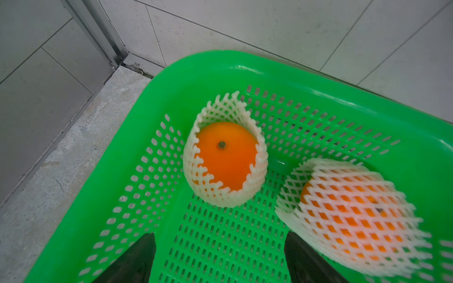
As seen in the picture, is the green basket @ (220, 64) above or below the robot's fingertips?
Above.
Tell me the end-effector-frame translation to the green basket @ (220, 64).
Left by 0.0 cm, up by 8.7 cm, forward by 8.0 cm.
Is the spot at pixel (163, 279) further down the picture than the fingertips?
Yes.
